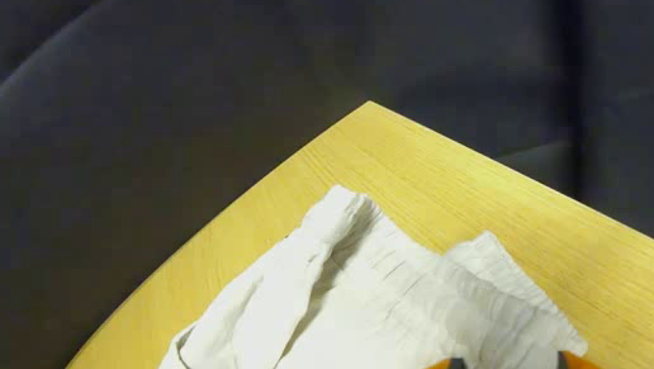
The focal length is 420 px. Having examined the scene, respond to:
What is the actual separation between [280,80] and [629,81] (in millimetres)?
359

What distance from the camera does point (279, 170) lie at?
420mm

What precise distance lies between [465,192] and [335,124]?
0.692 ft

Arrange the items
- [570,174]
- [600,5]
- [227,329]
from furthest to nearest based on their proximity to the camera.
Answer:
[570,174]
[600,5]
[227,329]

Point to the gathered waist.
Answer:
(446, 304)

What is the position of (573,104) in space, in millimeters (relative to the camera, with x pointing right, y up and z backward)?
(269, 106, -384)

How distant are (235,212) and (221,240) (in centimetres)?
3.7

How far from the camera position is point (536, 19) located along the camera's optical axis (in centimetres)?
35.8

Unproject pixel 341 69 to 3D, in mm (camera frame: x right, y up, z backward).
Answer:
(8, 127, -391)

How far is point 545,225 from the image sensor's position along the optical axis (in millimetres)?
191

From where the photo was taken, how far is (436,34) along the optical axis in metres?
0.394

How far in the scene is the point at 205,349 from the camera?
0.207 metres

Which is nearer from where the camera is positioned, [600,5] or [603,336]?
[603,336]

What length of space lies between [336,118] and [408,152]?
12.9 cm

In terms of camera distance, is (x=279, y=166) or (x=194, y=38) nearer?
(x=194, y=38)

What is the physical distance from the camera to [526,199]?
213mm

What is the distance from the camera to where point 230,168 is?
40.6 centimetres

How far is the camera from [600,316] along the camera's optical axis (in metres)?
0.135
